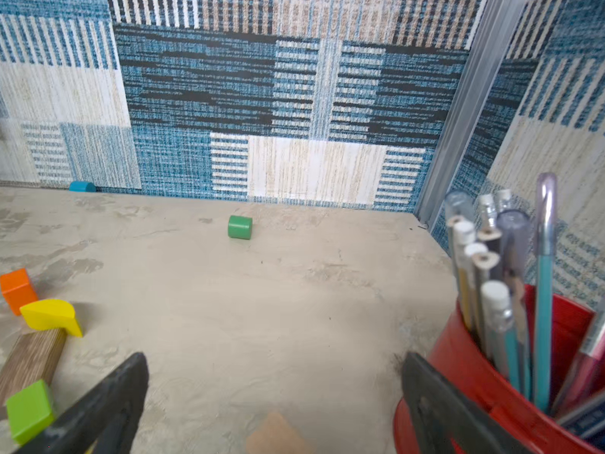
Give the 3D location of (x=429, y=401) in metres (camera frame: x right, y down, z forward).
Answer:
(0.039, 0.051, 0.086)

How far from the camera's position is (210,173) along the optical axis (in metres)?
0.481

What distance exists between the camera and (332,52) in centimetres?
40.8

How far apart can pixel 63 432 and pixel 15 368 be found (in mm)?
206

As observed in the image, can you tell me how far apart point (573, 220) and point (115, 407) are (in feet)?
1.391

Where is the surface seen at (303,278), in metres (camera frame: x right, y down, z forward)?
(0.000, 0.059, 0.321)

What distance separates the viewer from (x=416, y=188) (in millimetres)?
527

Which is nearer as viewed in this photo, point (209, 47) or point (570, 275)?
point (570, 275)

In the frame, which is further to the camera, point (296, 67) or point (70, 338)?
point (296, 67)

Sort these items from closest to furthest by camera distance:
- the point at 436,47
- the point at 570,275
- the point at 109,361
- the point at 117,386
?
the point at 117,386, the point at 109,361, the point at 570,275, the point at 436,47

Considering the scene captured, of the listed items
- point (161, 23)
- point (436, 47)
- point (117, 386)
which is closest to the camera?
point (117, 386)

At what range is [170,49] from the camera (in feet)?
1.262

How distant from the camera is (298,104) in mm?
439

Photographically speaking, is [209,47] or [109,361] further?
[209,47]

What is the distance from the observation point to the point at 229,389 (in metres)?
0.203

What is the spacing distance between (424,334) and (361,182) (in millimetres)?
296

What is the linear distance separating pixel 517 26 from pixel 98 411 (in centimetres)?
55.5

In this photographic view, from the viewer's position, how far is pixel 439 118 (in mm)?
468

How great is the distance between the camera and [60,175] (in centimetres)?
45.2

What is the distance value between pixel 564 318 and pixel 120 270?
0.391m

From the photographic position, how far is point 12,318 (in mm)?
219

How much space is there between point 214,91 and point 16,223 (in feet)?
1.141

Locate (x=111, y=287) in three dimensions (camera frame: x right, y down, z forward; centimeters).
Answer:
(-21.3, 6.3, 26.6)
